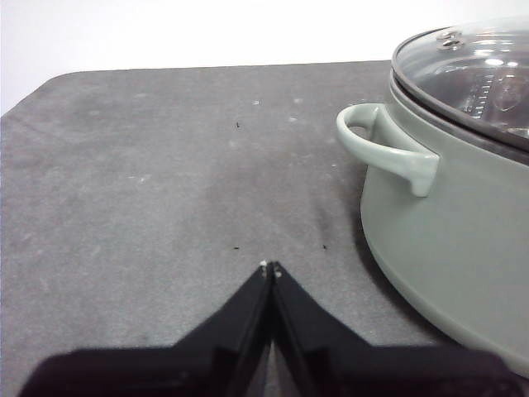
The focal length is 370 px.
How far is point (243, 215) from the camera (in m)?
0.34
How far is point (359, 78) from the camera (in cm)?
65.0
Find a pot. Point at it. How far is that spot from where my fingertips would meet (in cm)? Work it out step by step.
Where the fingertips would meet: at (270, 274), depth ≈ 13.3 cm
Pot: at (445, 146), depth ≈ 18.0 cm
Ahead = object depth − fingertip depth = 18.0 − 13.3 = 4.7 cm
Right of the fingertips ≈ 8.3 cm
Down from the fingertips ≈ -5.2 cm
Straight-line distance = √(ahead² + right² + down²) = √(4.7² + 8.3² + (-5.2)²) = 10.9 cm
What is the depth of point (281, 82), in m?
0.65
